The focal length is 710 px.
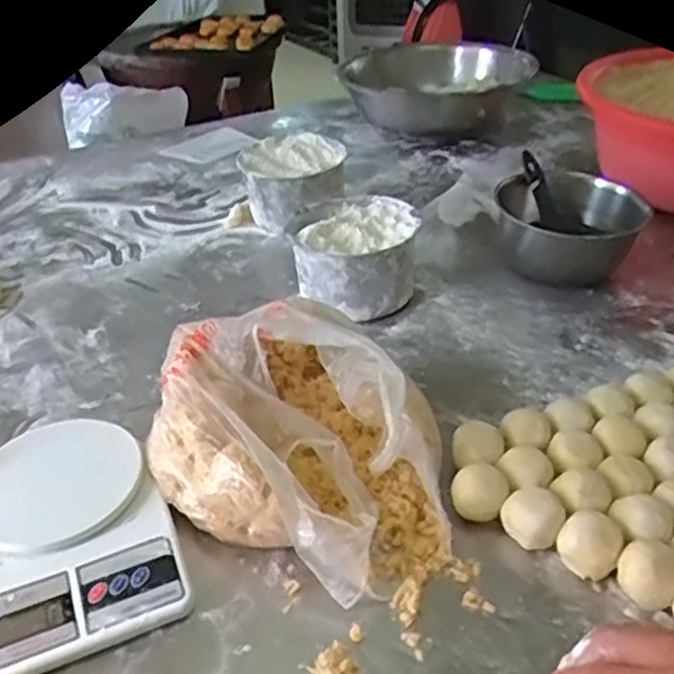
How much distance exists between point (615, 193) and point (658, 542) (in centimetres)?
53.8

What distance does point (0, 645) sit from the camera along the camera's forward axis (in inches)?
18.72

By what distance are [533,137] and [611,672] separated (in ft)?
3.539

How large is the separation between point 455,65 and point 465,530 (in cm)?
120.2

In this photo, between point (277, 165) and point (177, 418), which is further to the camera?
point (277, 165)

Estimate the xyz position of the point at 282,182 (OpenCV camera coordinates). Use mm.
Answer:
(-74, -209, 961)

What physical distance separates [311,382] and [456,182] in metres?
0.617

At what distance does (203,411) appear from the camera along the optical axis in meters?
0.551

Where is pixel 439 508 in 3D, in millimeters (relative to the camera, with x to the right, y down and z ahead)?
(79, 132, 547)

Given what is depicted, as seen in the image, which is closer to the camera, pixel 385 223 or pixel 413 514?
pixel 413 514

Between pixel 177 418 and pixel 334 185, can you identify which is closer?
pixel 177 418

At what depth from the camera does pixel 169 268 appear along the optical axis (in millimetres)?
923

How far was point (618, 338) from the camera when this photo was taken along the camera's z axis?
0.748 m

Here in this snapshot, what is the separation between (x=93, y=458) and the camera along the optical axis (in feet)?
1.922

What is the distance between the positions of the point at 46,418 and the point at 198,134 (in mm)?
830

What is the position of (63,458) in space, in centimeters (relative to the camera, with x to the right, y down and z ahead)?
(-22.7, 10.0, 58.8)

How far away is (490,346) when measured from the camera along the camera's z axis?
2.456 feet

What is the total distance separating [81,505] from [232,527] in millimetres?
122

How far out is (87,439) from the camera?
603 mm

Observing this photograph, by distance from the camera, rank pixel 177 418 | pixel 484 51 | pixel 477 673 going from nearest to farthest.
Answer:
pixel 477 673 < pixel 177 418 < pixel 484 51

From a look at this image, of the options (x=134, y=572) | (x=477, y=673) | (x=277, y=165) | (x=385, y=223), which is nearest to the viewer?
(x=477, y=673)

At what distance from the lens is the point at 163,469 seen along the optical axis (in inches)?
22.24

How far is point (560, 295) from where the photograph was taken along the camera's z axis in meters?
0.821
